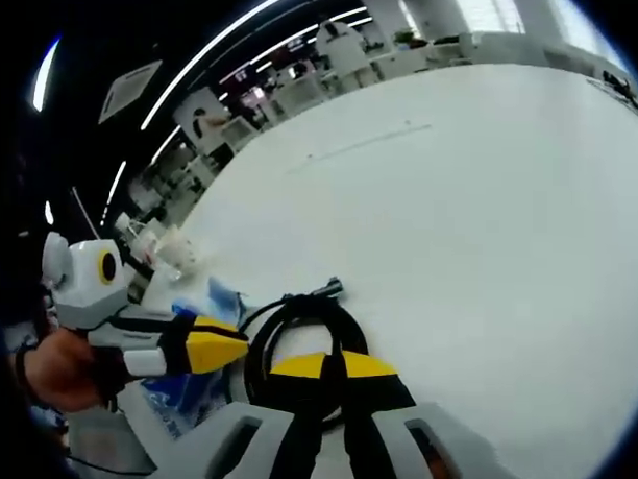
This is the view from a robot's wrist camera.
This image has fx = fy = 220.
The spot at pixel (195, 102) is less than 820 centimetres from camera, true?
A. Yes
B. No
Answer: A. Yes
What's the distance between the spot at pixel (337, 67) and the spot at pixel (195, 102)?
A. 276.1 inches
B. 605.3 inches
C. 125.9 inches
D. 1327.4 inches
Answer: C. 125.9 inches
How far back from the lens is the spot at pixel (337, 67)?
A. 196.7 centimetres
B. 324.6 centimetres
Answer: A. 196.7 centimetres
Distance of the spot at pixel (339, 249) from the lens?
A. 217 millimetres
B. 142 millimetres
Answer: A. 217 millimetres
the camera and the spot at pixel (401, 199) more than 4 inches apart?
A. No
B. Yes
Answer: B. Yes
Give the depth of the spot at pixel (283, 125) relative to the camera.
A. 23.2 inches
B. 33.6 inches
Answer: B. 33.6 inches
